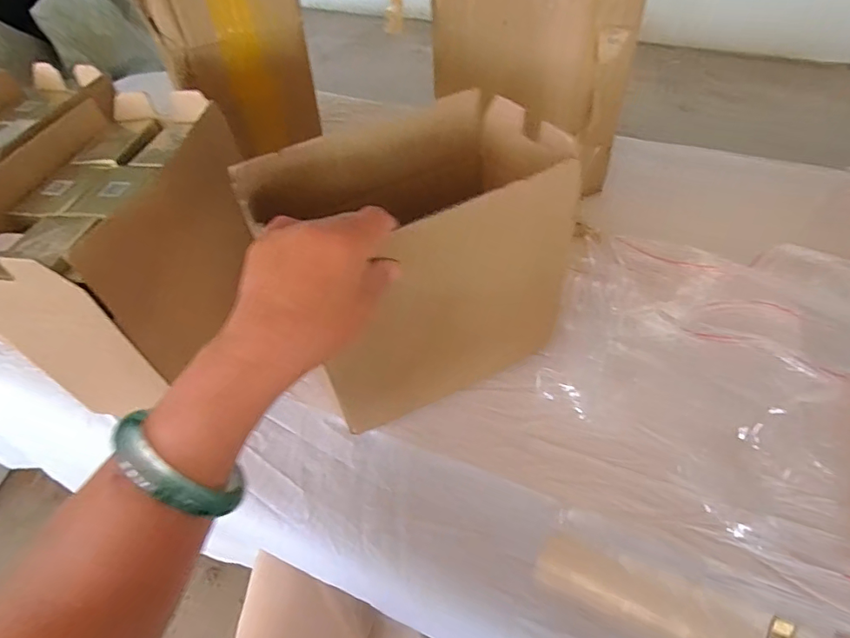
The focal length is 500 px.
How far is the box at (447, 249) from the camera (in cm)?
44.0
